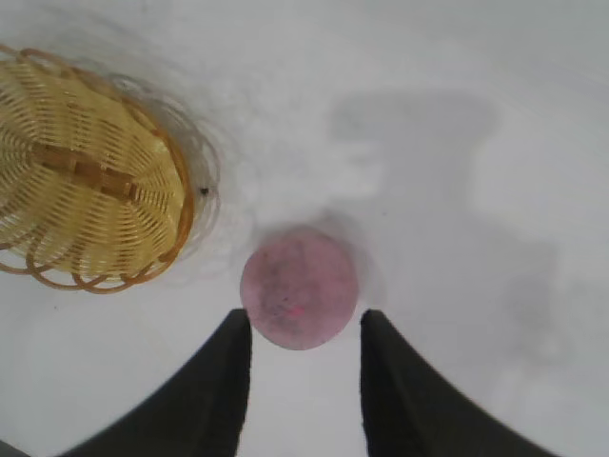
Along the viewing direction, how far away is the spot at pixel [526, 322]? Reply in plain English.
The spot at pixel [526, 322] sits 28 centimeters from the camera.
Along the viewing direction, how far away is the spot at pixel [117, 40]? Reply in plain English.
The spot at pixel [117, 40] sits 31 centimeters from the camera.
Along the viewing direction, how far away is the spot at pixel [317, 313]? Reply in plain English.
The spot at pixel [317, 313] sits 27 centimeters from the camera.
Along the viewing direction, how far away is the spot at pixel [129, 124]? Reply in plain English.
The spot at pixel [129, 124] sits 28 centimeters from the camera.
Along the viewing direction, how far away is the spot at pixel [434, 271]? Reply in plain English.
The spot at pixel [434, 271] sits 28 centimeters from the camera.
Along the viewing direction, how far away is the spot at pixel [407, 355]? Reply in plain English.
The spot at pixel [407, 355] sits 10 centimeters from the camera.
